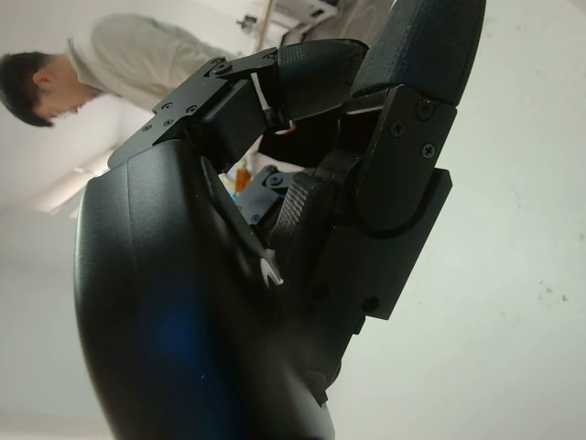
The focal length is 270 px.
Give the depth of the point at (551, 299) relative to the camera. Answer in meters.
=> Its depth is about 0.135 m.
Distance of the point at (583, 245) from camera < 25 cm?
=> yep
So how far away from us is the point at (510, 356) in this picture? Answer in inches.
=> It's about 6.0 in away.
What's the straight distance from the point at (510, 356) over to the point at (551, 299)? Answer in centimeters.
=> roughly 4.2 cm
